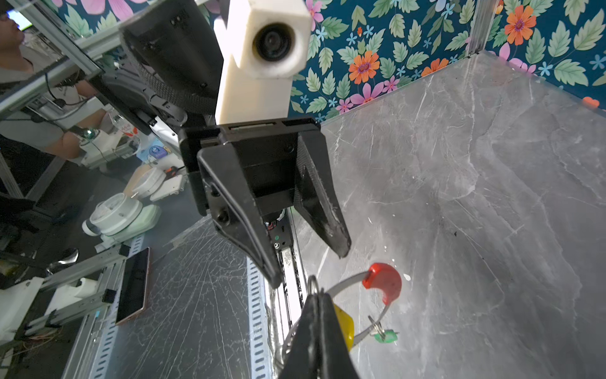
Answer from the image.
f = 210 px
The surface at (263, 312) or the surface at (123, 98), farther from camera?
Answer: The surface at (263, 312).
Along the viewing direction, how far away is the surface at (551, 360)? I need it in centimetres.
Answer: 28.8cm.
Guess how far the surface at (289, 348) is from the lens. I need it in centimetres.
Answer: 6.6cm.
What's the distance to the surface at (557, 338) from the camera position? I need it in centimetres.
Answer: 29.7cm.
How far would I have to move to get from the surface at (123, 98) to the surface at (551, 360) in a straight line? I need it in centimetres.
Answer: 70.7cm.
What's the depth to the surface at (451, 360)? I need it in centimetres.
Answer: 31.6cm.
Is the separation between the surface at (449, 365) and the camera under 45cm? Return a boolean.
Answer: True
